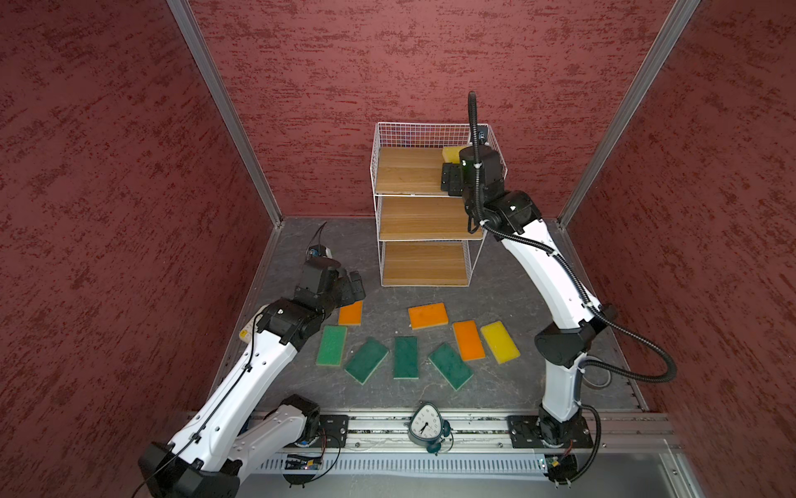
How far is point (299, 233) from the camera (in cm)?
120.3
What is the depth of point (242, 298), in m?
1.038
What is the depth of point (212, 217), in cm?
86.7
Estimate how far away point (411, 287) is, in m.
1.039
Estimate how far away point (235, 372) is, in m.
0.444
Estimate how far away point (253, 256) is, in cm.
109.8
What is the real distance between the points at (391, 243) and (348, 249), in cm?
16.4
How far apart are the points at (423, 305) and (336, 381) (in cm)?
34.2
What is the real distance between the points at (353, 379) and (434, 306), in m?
0.322
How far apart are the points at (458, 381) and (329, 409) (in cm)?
35.9
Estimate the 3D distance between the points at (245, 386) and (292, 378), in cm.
46.5
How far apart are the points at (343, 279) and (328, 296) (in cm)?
6.8
